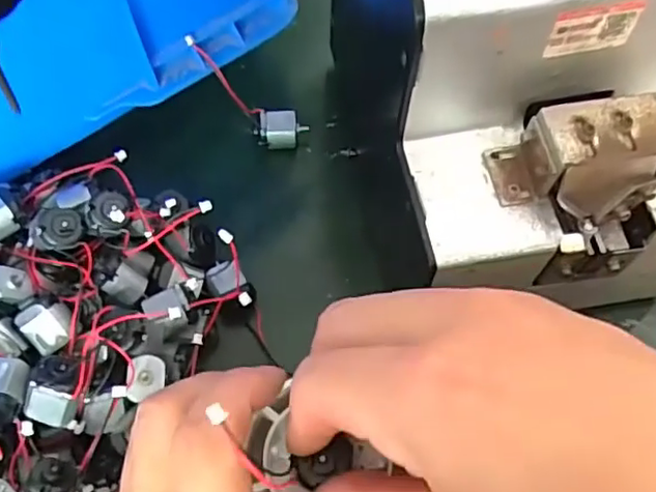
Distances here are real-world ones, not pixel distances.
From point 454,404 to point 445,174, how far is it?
137 mm

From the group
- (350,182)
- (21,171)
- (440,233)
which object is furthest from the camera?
(350,182)

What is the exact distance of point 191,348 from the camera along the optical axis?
0.28 m

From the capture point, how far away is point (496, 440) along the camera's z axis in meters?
0.13

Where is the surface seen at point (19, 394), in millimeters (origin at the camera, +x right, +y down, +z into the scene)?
(-112, 54, 230)

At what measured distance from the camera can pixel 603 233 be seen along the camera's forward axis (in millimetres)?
255

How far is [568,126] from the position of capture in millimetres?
235

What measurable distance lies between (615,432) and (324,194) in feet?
0.78

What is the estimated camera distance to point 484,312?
0.15 meters

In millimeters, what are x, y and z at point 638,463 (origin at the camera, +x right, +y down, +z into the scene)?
(62, 44, 133)

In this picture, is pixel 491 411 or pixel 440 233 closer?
pixel 491 411

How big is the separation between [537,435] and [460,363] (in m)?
0.02

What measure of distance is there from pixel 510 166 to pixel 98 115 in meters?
0.20

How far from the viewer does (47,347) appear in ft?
0.82

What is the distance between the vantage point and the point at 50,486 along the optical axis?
0.22 m

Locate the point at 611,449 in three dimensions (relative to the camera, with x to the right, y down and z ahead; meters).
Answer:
(0.057, 0.041, 0.134)

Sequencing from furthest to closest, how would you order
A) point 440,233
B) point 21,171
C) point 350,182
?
point 350,182, point 21,171, point 440,233

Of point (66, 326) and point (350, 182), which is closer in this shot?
point (66, 326)

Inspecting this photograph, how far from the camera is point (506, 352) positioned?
0.458 feet

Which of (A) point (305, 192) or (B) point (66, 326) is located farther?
(A) point (305, 192)

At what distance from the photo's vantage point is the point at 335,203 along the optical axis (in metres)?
0.35

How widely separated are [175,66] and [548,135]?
0.609 feet
